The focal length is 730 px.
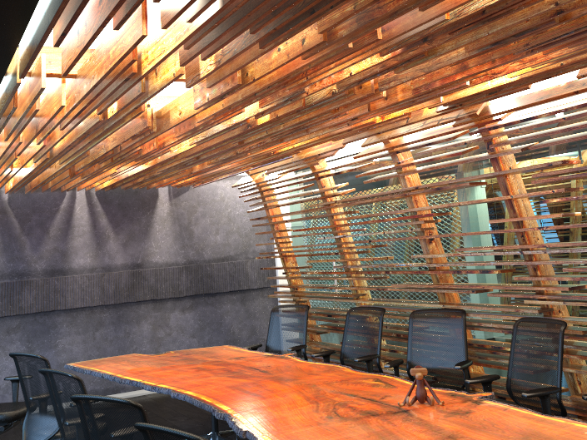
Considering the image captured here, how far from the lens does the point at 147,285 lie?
11163 mm

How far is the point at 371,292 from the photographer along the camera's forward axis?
400 inches

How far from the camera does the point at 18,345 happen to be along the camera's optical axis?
408 inches

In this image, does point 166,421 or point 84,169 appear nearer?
point 84,169

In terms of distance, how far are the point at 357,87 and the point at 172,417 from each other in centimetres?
565

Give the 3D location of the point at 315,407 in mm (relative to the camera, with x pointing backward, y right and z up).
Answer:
(-5359, 157, -1261)

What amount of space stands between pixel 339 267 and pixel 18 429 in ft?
14.4

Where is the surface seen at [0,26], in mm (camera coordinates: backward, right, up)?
(-3376, -1393, 910)

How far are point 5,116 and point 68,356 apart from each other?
6.23 meters

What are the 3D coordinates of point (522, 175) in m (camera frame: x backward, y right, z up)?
(-7.48, 2.34, 0.46)

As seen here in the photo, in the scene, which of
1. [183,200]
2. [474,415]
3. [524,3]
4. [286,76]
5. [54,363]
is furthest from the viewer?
[183,200]

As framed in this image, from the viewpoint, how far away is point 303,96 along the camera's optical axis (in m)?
4.98

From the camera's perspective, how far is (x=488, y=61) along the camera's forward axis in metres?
4.34

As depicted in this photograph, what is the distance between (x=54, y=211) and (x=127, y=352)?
7.44ft

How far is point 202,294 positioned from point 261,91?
283 inches

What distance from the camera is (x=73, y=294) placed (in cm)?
1068

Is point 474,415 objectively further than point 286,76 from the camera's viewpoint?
Yes

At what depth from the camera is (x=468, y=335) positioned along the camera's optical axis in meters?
7.58

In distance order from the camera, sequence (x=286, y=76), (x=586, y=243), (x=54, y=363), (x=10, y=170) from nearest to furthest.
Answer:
(x=286, y=76), (x=586, y=243), (x=10, y=170), (x=54, y=363)

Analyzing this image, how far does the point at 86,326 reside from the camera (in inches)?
424

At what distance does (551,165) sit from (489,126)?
2.27 ft

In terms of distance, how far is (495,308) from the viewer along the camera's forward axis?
6590mm

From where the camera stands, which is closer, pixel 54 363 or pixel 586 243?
pixel 586 243
